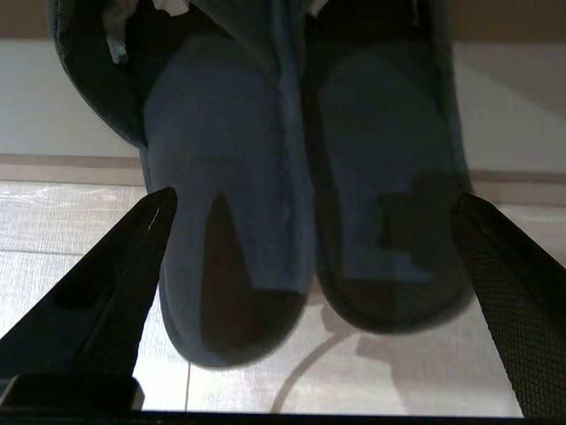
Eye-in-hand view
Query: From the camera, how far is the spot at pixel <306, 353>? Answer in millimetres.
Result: Somewhere near 260 millimetres.
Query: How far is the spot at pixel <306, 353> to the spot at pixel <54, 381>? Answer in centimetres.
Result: 21.5 centimetres or so.
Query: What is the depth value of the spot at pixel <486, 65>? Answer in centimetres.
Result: That's 21.5 centimetres.
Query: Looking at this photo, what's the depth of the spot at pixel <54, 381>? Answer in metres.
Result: The spot at pixel <54, 381> sits about 0.063 metres away.
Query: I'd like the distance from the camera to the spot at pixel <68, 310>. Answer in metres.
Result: I'd estimate 0.079 metres.
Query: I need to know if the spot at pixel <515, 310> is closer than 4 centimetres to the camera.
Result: no
